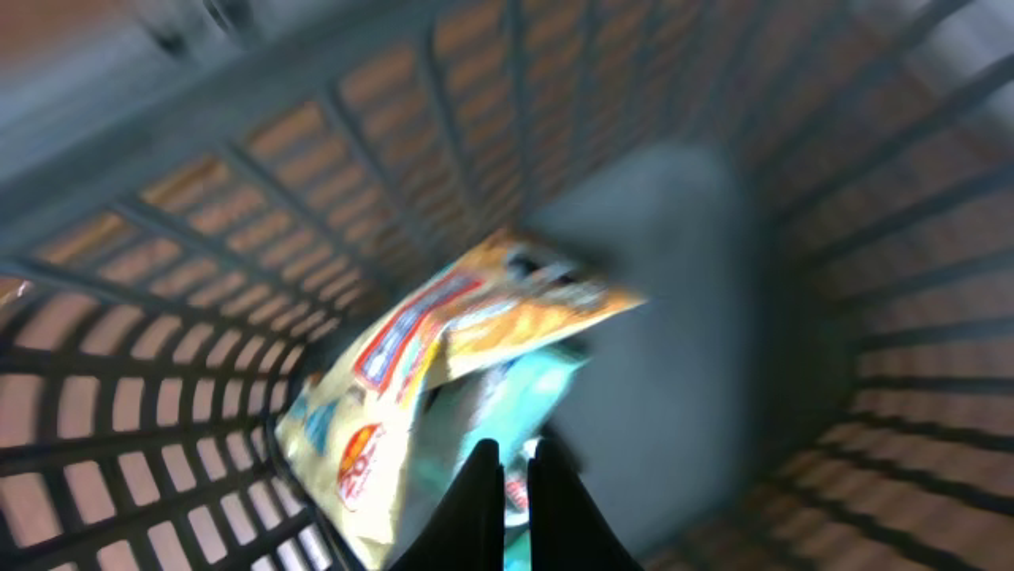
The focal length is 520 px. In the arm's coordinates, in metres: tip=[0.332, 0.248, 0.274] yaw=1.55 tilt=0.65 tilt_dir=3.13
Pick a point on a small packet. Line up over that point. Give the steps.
Small packet: at (515, 298)
Where the gripper would land: (512, 412)
Error right in the picture ≈ 0.002 m
Error up in the picture ≈ 0.060 m
Picture right, in the arm's axes = (cos(yaw), sin(yaw)) = (cos(1.55), sin(1.55)) = (0.021, 1.000)
Picture up, in the arm's axes = (-sin(yaw), cos(yaw)) = (-1.000, 0.021)
Move = error right · picture right + error up · picture up = 0.002 · (0.021, 1.000) + 0.060 · (-1.000, 0.021) = (-0.060, 0.003) m
Goal = tip + move = (0.332, 0.248) + (-0.060, 0.003) = (0.272, 0.251) m
Length of the move = √((-0.060)² + 0.003²) = 0.060 m
Already lined up (within 0.02 m)? 0.060 ≥ 0.02, so no
